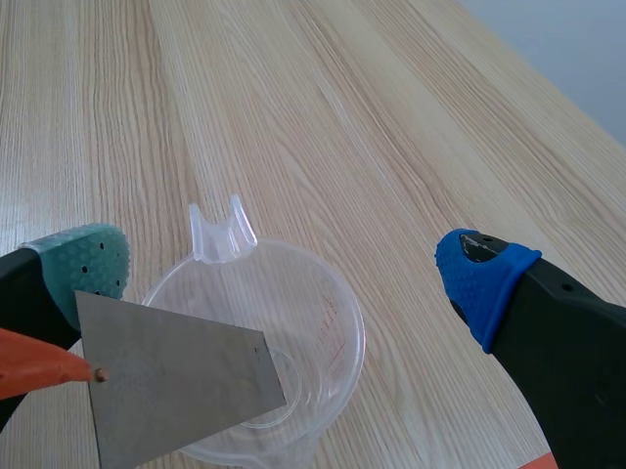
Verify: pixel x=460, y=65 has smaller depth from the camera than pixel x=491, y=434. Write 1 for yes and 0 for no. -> 0
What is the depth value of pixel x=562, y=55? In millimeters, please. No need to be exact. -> 501
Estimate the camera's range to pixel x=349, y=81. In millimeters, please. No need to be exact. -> 401
